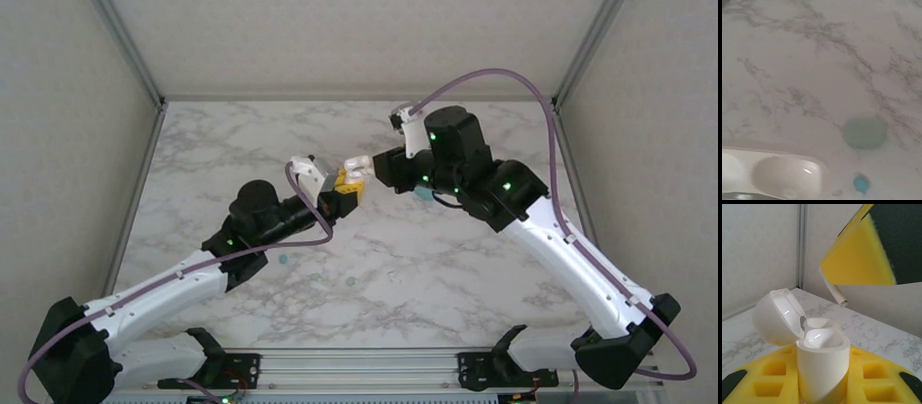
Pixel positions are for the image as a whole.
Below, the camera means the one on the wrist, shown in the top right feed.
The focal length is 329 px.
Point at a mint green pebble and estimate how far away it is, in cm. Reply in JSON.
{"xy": [864, 133], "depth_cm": 47.6}
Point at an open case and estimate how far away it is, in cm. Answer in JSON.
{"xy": [734, 180], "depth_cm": 11.7}
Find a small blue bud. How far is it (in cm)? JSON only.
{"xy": [861, 182], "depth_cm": 43.9}
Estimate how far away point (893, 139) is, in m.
0.459
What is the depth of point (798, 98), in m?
0.541
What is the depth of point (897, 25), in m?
0.565
